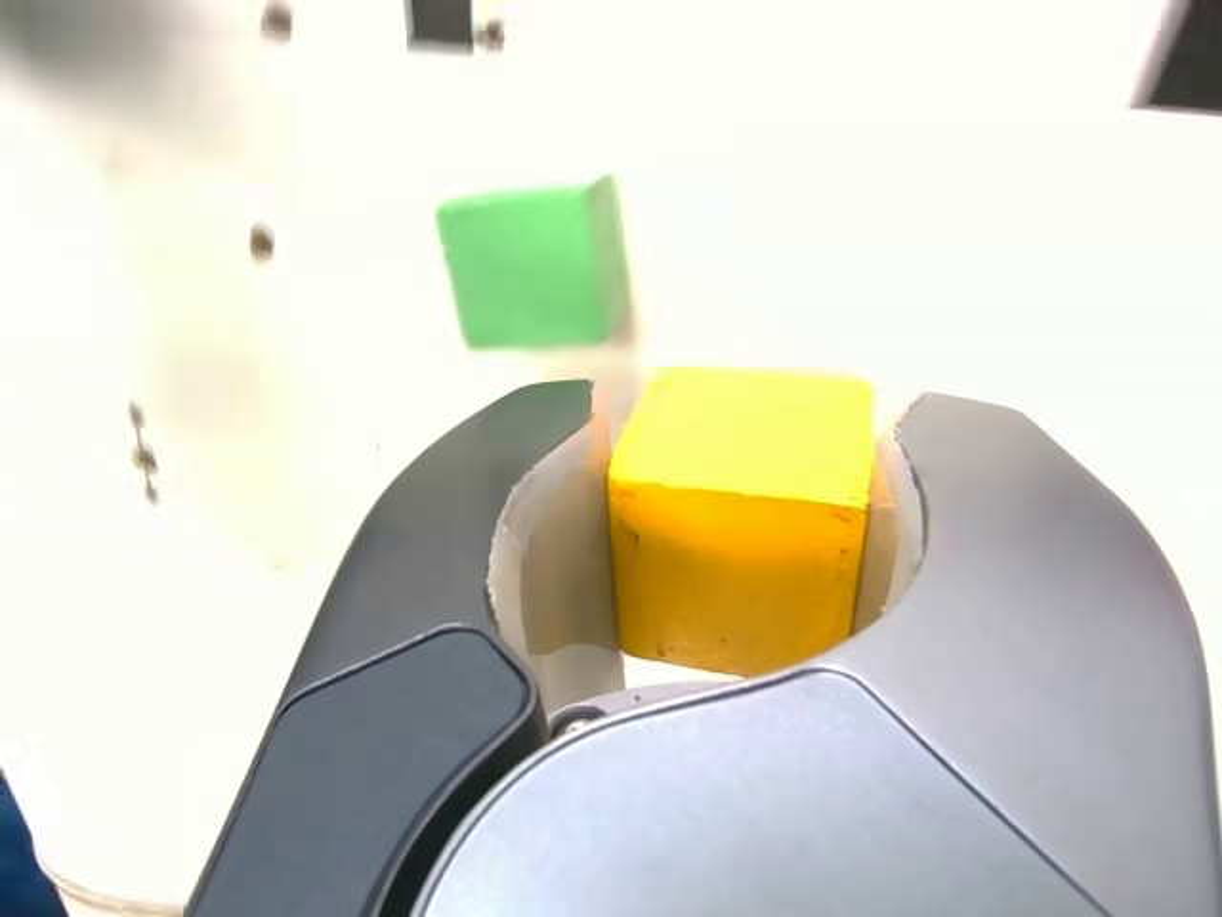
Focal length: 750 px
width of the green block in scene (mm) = 51
